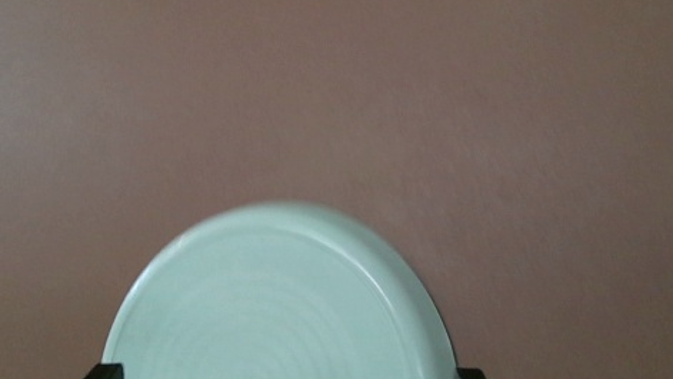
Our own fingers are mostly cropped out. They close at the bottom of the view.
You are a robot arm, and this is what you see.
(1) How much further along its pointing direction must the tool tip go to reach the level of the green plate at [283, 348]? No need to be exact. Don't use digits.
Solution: sixty-seven millimetres
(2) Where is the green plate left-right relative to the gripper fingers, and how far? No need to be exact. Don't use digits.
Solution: left seven millimetres
